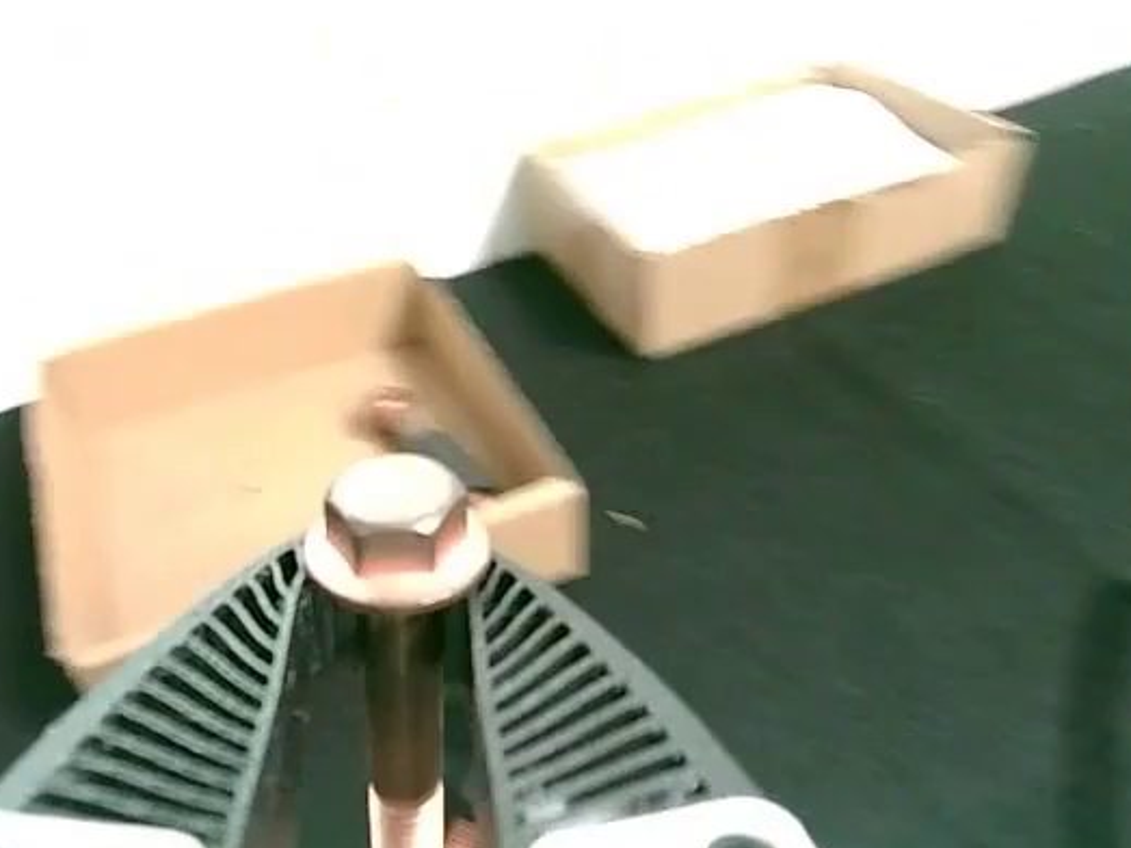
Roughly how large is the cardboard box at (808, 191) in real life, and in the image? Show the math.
Physical span ≈ 20.2 cm
Opposite edges: (554, 265), (1021, 130)
Span in pixels = √((1021 - 554)² + (265 - 130)²) = 486 px
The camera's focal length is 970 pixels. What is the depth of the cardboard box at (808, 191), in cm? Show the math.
Depth = focal length · physical span / span in pixels = 970 · 20.2 / 486 = 40.3 cm
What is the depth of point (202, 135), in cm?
37.7
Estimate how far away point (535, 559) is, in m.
0.31
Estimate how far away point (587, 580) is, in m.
0.32
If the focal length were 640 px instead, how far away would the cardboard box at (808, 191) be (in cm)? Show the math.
Depth = focal length · physical span / span in pixels = 640 · 20.2 / 486 = 26.6 cm
